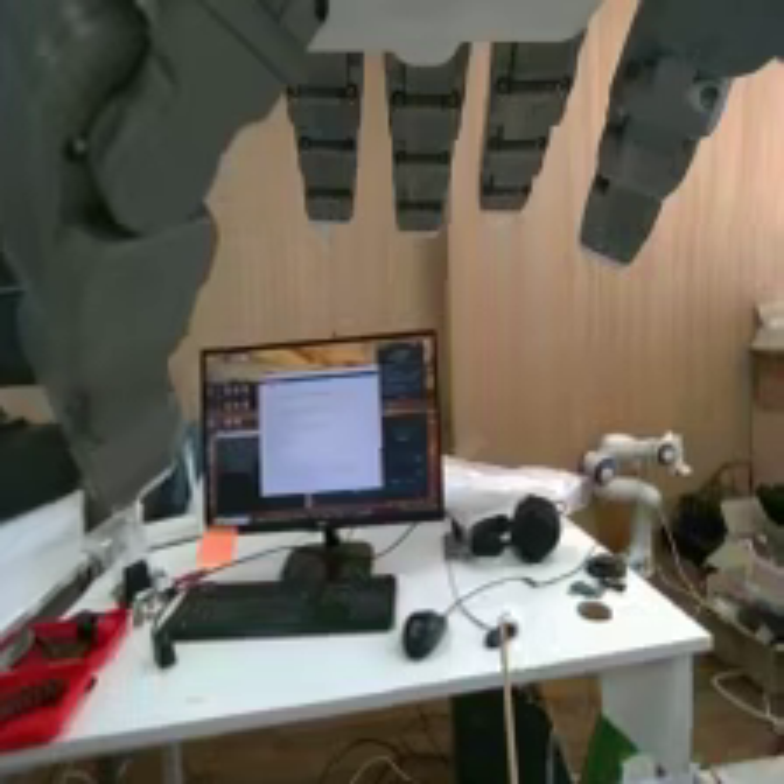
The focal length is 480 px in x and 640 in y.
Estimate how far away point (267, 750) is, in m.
1.717
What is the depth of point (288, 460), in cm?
106.6
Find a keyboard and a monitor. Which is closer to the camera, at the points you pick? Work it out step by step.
Keyboard: pixel (208, 610), depth ≈ 92.5 cm
Monitor: pixel (348, 432), depth ≈ 106.5 cm
Depths: 92.5 < 106.5
Closer to the camera: keyboard
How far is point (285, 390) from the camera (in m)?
1.076
